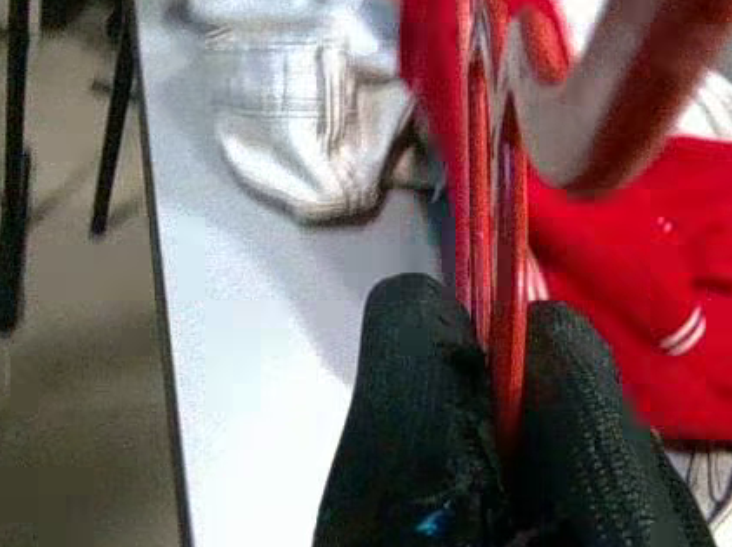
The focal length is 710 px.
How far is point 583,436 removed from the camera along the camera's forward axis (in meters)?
0.062

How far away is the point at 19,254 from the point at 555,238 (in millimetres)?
966

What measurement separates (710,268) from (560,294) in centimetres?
13.7

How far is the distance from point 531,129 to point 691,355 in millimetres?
294

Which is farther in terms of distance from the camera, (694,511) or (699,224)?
(699,224)

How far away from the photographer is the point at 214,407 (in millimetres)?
269

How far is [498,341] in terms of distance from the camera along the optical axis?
73mm

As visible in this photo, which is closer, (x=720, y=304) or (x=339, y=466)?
(x=339, y=466)

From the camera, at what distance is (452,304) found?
0.081 metres

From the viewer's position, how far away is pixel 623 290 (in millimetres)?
306

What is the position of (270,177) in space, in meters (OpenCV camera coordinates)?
(-0.047, -0.047, 0.352)

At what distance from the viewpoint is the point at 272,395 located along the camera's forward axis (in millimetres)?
282

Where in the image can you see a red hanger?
(472, 118)

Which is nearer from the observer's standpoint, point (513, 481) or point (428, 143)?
point (513, 481)

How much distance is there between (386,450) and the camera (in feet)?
0.200

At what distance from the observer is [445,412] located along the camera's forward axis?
63 millimetres

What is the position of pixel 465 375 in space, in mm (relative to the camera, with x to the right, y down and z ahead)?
(10, 10, 68)
